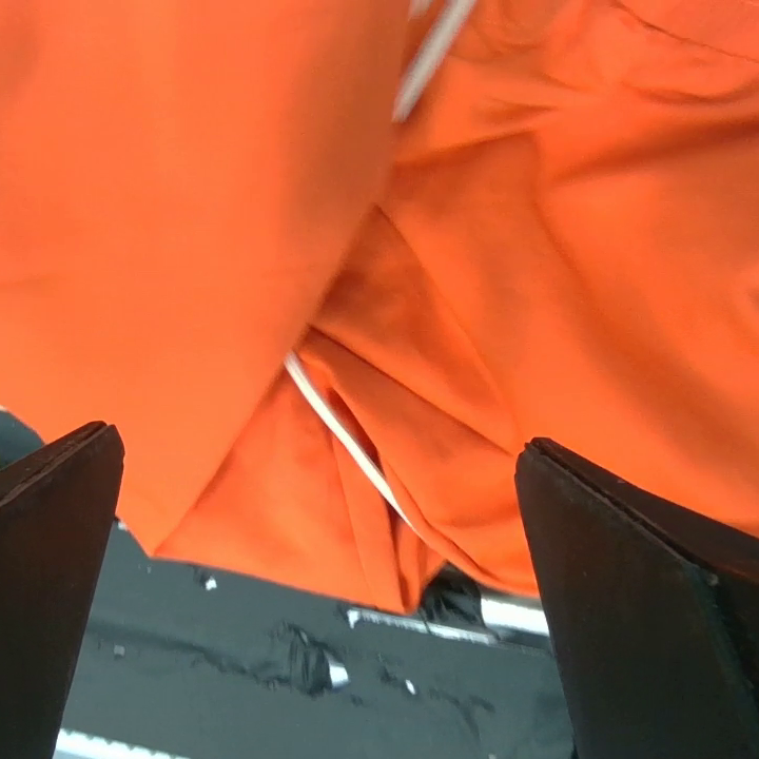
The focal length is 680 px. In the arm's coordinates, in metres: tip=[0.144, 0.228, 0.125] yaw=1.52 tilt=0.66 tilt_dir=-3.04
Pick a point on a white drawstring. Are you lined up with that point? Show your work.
White drawstring: at (438, 51)
Where the gripper would land if it went straight down: (350, 369)
Gap right in the image ≈ 0.026 m
Gap up in the image ≈ 0.094 m
Image right, in the arm's axes = (cos(yaw), sin(yaw)) = (cos(1.52), sin(1.52)) = (0.051, 0.999)
Image up, in the arm's axes = (-sin(yaw), cos(yaw)) = (-0.999, 0.051)
Move = gap right × image right + gap up × image up = 0.026 × (0.051, 0.999) + 0.094 × (-0.999, 0.051) = (-0.093, 0.031) m
New position = tip + move = (0.144, 0.228) + (-0.093, 0.031) = (0.051, 0.259) m
Length of the move = √((-0.093)² + 0.031²) = 0.098 m
Lined up (within 0.02 m)? 0.098 ≥ 0.02, so no
